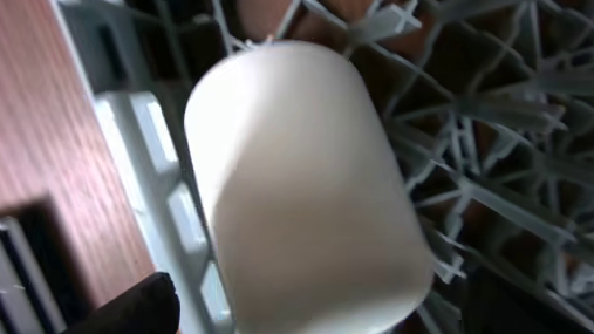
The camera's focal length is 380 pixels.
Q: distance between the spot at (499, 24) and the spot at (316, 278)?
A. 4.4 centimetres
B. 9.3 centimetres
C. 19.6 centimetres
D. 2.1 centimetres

C

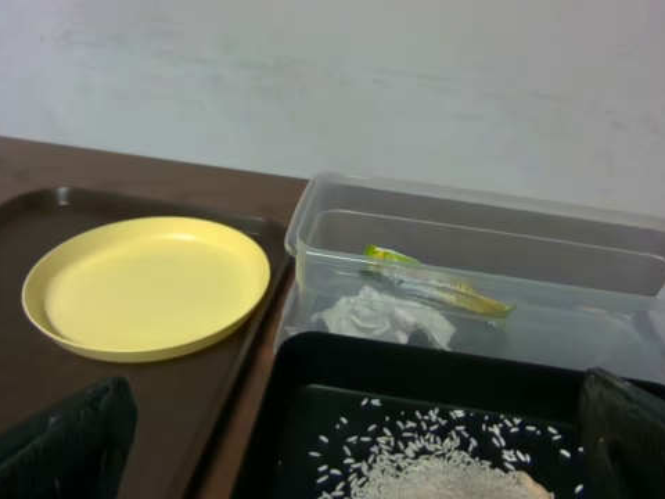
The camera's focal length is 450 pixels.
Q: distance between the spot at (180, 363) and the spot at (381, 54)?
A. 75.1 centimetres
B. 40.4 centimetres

B

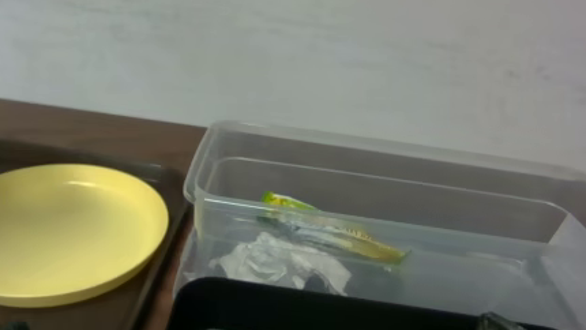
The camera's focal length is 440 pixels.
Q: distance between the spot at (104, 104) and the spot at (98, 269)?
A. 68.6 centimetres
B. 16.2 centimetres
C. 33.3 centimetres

C

